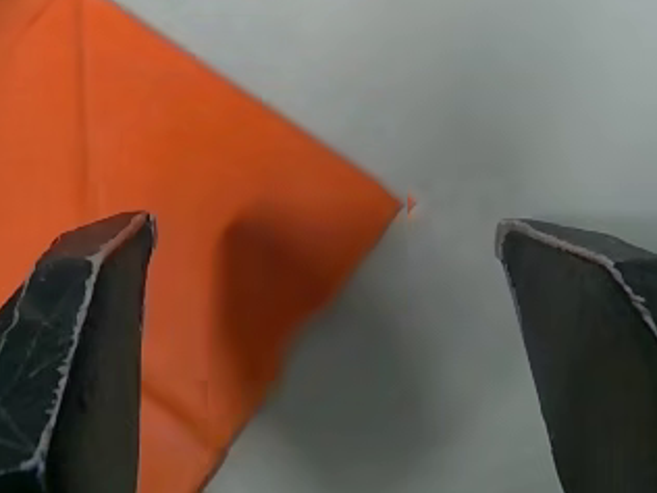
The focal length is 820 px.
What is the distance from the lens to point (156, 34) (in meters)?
0.134

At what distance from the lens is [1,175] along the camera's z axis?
136mm

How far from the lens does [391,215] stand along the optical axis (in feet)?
0.390

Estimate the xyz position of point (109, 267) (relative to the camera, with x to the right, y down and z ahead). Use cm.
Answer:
(-2.1, 0.2, 7.8)

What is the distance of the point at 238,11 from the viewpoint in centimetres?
13.1

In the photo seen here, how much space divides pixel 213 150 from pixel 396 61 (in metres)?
0.032

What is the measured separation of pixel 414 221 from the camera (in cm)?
11.8

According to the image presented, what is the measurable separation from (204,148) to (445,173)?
0.126ft

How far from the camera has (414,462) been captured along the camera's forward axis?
110mm

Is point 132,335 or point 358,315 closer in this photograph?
point 132,335

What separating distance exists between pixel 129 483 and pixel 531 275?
5.2cm

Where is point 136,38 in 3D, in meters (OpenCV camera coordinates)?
(-0.033, -0.036, 0.135)

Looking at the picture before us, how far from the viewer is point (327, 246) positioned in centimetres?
12.0

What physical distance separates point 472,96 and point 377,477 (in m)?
0.055

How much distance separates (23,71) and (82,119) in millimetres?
16

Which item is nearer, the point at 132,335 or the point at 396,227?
the point at 132,335

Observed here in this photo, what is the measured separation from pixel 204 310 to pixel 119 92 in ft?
0.135

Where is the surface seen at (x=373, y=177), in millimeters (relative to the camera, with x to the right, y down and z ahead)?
(6, -10, 121)

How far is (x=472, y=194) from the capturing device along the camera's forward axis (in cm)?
11.7

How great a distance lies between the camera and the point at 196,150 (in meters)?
0.129
